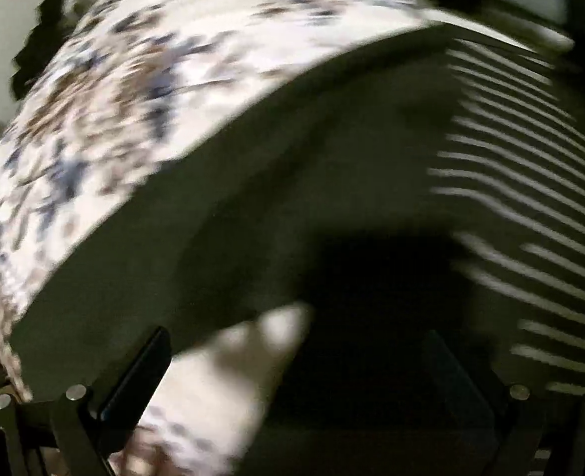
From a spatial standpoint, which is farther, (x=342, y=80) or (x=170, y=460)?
(x=342, y=80)

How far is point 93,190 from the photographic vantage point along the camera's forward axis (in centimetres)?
24.1

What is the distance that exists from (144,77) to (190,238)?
22.8 cm

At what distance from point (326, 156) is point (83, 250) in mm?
206

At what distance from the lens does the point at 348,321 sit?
0.562 feet

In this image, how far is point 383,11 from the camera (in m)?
0.263

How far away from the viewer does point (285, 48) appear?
25.9 cm

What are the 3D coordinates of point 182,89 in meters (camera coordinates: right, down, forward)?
(-0.109, -0.146, 0.262)

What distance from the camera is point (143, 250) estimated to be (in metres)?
0.191

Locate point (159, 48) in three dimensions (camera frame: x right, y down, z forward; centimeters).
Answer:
(-16.3, -23.1, 29.5)

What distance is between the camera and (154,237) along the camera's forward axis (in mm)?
193

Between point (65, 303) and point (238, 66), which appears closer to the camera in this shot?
point (65, 303)

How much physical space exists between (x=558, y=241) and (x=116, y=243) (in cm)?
33.4

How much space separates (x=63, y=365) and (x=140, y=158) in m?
0.192

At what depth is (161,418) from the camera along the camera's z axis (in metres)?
0.168

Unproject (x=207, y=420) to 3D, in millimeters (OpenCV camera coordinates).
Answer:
(-54, 115, 164)

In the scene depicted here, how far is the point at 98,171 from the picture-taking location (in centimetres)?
24.8

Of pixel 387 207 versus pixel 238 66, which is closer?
pixel 387 207

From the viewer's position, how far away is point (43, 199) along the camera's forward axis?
256 millimetres

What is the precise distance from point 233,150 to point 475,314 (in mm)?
198

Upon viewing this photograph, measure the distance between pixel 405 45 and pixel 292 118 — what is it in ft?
0.451
